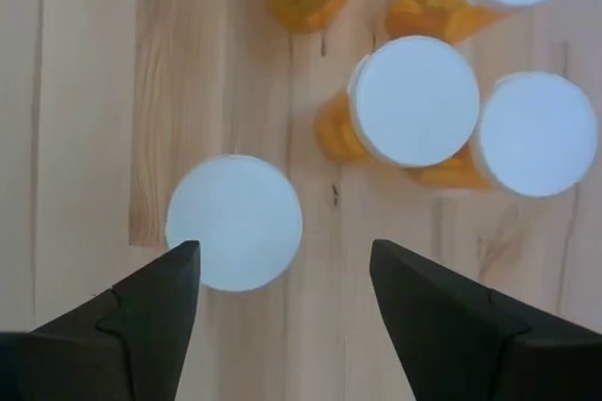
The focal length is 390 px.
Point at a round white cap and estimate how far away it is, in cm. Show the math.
Pixel: (536, 140)
Endpoints: (521, 193), (556, 76)
Span in the image = √((556 - 521)² + (193 - 76)²) = 122 px
True span ≈ 4.5 cm
Distance = focal length · true span / span in the image = 390 · 4.5 / 122 = 14.4 cm
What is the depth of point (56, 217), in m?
0.18
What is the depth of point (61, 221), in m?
0.18
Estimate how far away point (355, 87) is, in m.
0.13
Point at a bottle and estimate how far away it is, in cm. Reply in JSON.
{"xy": [448, 2], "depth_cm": 15.3}
